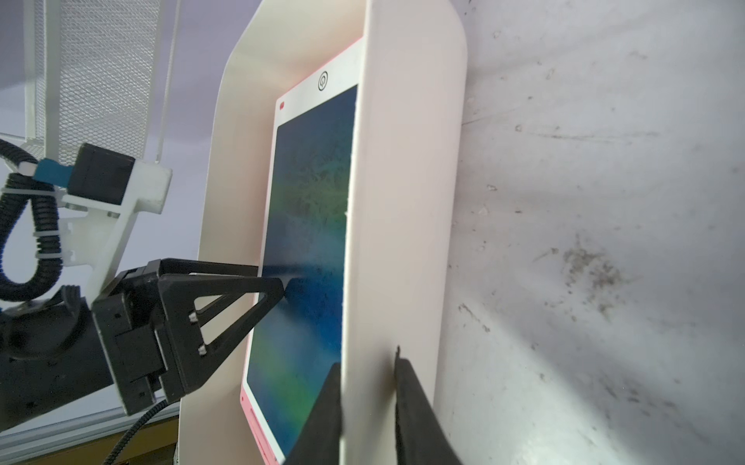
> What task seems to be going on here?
Handling a tablet-like panel in a bin
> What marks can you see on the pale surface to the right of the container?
It has dark smudges, scuffs and small specks.
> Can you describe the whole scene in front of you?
A white, open container with rounded corners stands out in the view, with a flat panel inside it that has a dark, glossy face and a pale border. A black robotic gripper with a cable reaches in from the left and touches the panel, while dark gripper fingers show at the bottom edge. To the right is a pale, scuffed surface.
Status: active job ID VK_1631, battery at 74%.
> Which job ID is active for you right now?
The active job ID is VK_1631.
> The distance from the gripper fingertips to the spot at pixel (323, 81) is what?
0.175 metres
